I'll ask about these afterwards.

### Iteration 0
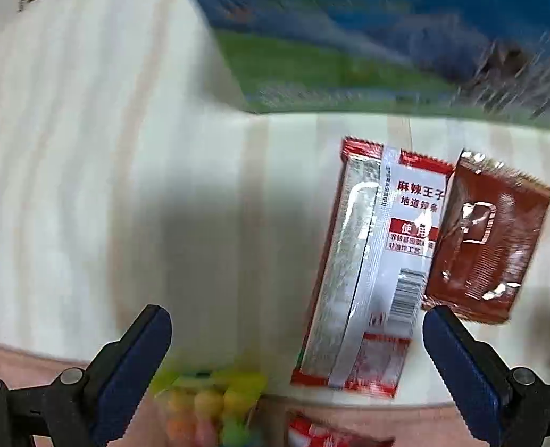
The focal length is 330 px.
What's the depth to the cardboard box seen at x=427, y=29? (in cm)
8.4 cm.
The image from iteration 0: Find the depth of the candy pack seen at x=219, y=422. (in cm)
15.9 cm.

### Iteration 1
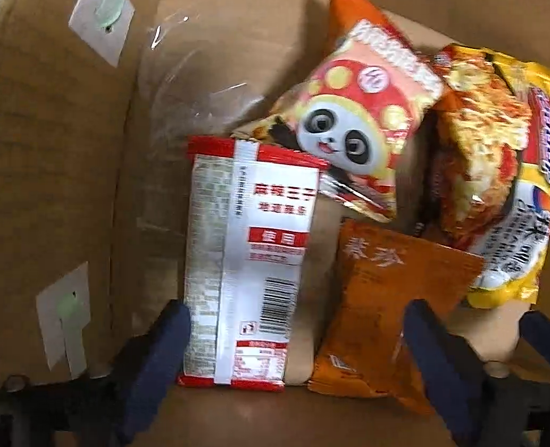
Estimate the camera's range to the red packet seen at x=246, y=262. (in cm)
14.7 cm.
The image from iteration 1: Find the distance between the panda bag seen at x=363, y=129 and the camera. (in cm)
12.4 cm.
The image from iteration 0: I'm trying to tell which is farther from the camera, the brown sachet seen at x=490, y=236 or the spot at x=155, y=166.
The spot at x=155, y=166.
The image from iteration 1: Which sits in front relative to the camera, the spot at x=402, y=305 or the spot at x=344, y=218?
The spot at x=402, y=305.
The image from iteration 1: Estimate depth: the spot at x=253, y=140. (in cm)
13.7 cm.
